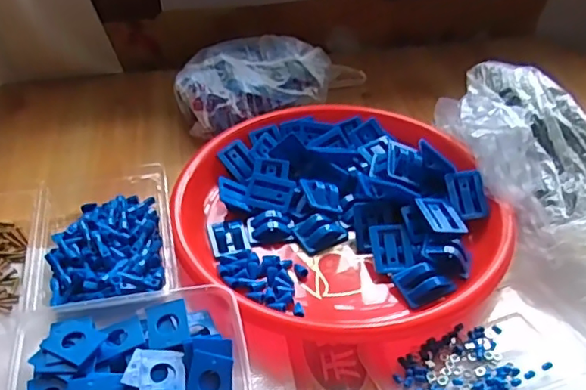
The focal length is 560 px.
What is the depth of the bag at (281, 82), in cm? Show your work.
Edge pixels: (190, 131), (366, 75)
Actual size ~ 21.7 cm
Size in pixels = sqrt((366 - 190)**2 + (131 - 75)**2) = 185 px
Distance from the camera = focal length * actual size / size in pixels = 560 * 21.7 / 185 = 65.7 cm
